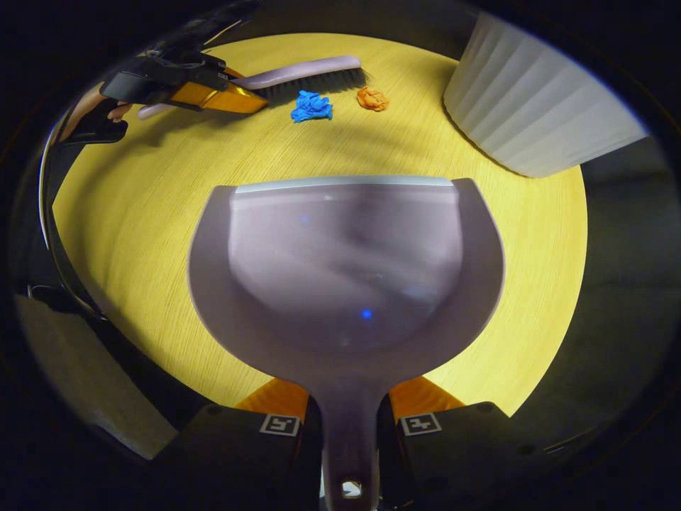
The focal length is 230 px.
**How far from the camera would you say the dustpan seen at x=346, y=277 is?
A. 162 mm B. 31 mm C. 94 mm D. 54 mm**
A

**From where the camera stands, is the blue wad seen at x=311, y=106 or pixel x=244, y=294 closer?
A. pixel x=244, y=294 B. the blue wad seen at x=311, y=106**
A

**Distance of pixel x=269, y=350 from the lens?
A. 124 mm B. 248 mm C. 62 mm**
A

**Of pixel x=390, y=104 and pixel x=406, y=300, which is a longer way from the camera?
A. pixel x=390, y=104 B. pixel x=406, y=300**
A

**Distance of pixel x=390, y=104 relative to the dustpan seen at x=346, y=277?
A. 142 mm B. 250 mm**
B

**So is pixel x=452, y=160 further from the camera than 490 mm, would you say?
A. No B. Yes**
A

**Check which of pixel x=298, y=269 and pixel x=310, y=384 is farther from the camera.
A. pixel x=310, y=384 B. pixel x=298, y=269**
B

